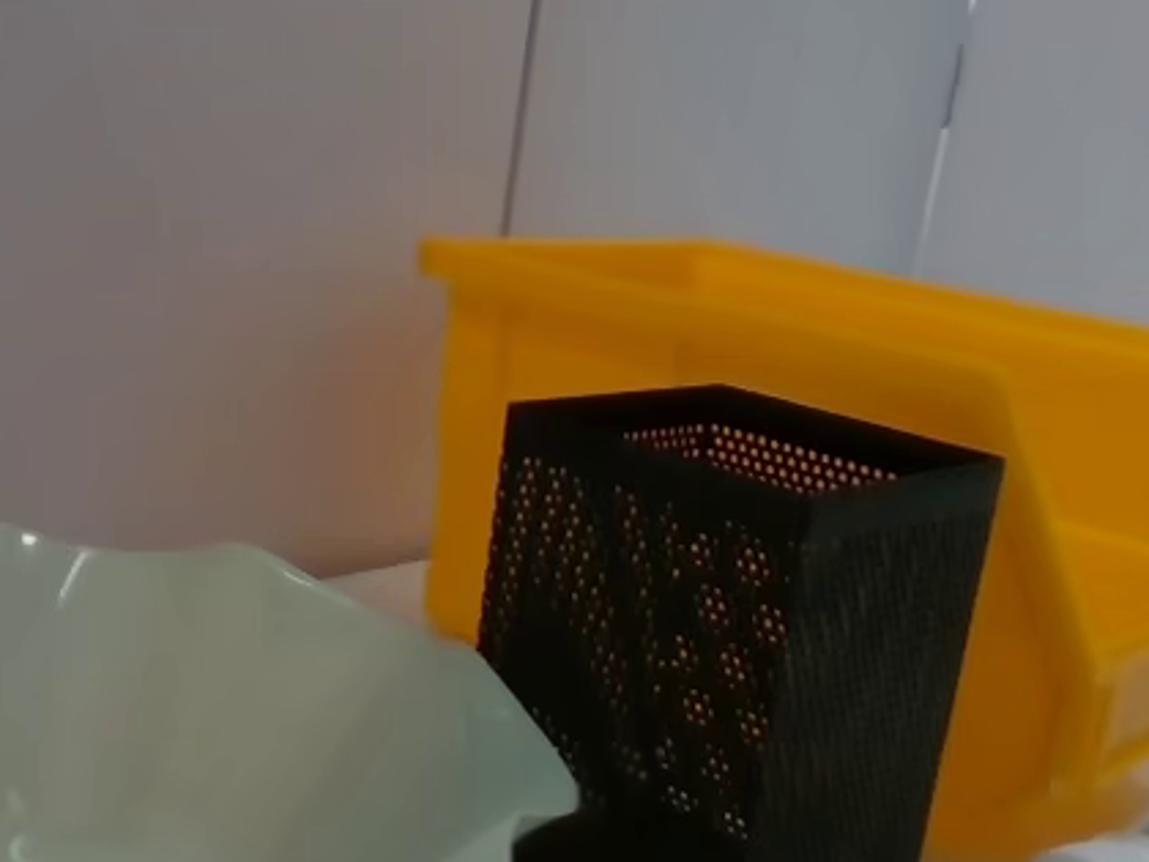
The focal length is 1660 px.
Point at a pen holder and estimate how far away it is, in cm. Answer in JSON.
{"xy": [734, 693], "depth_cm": 29.2}
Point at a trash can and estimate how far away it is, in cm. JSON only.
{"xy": [1090, 474], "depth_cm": 48.1}
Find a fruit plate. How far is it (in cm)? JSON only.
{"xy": [25, 827], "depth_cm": 35.0}
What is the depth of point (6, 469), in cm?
44.7
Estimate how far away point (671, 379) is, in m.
0.429
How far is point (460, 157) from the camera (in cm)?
55.2
